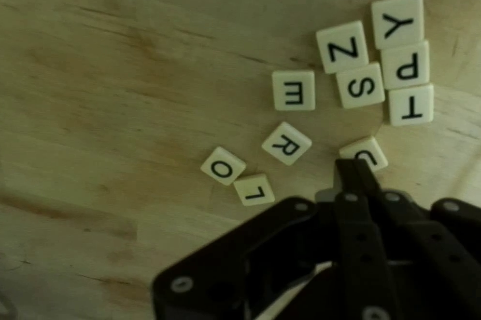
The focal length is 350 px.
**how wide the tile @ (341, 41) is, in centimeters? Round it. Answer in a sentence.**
From the image, the width of the tile @ (341, 41) is estimated at 2 cm.

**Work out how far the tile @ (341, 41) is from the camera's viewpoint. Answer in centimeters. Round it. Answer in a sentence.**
The distance between the lens and the tile @ (341, 41) is 14 cm.

